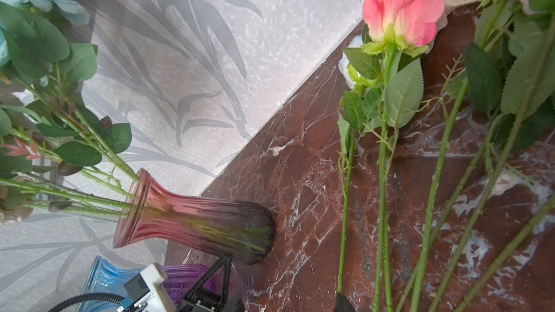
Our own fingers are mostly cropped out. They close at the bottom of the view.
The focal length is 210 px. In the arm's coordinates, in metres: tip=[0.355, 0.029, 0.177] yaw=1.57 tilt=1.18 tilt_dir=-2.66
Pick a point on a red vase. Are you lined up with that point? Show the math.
Red vase: at (217, 226)
Going straight down, the gripper lands at: (414, 307)
Error right in the image ≈ -0.238 m
Error up in the image ≈ 0.102 m
Image right, in the arm's axes = (cos(yaw), sin(yaw)) = (cos(1.57), sin(1.57)) = (0.001, 1.000)
Image up, in the arm's axes = (-sin(yaw), cos(yaw)) = (-1.000, 0.001)
Move = error right * image right + error up * image up = -0.238 * (0.001, 1.000) + 0.102 * (-1.000, 0.001) = (-0.102, -0.238) m
Goal = tip + move = (0.355, 0.029) + (-0.102, -0.238) = (0.253, -0.209) m
Length of the move = sqrt((-0.102)^2 + (-0.238)^2) = 0.259 m
Lined up (within 0.02 m)? 0.259 >= 0.02, so no
